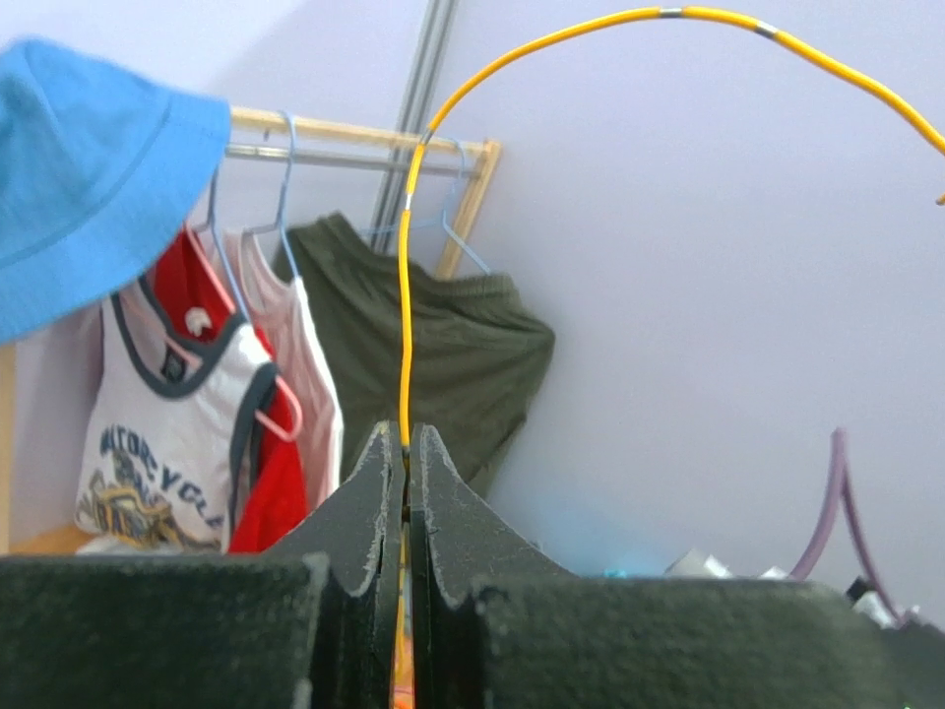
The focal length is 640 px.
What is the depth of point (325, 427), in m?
0.543
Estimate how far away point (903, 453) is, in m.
0.649
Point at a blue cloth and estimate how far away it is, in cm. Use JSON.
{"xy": [59, 159], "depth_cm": 42.9}
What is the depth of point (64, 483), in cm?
82.2
